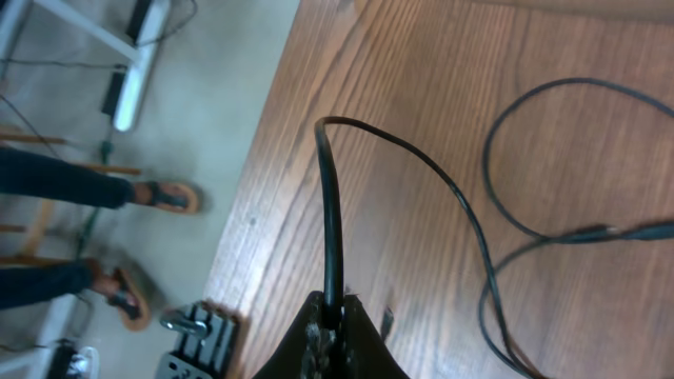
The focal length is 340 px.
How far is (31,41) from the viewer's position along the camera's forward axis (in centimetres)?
175.2

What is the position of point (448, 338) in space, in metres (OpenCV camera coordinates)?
(0.103, 0.140, 0.320)

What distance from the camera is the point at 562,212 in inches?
12.27

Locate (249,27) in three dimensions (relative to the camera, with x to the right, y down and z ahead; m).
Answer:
(-0.369, -0.671, 1.405)

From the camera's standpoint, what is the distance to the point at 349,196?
0.365 m

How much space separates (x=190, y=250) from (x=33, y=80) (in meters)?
1.299

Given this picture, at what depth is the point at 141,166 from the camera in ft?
4.714

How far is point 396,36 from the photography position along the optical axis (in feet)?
1.237

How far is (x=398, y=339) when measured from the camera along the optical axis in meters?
0.332

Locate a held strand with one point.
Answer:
[334,212]

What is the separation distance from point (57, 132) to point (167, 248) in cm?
87.2

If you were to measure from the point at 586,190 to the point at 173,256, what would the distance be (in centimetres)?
136.6

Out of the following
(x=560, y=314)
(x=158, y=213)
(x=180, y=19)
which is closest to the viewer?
(x=560, y=314)

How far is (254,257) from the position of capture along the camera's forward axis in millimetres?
382

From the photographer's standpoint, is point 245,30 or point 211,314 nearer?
point 211,314

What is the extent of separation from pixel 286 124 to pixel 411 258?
201mm

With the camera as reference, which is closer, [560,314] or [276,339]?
[560,314]

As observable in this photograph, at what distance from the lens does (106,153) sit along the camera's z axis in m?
1.500
